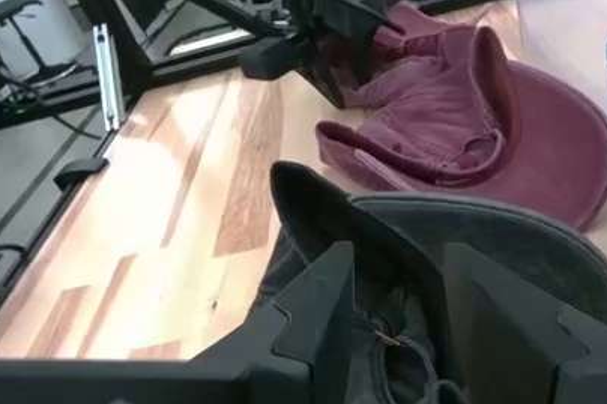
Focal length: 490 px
The approach depth from the fingertips to the maroon hat at (474, 120) is about 12.2 inches.
With respect to the gripper tips, the lateral displacement of the maroon hat at (474, 120) is 3.6 inches right.
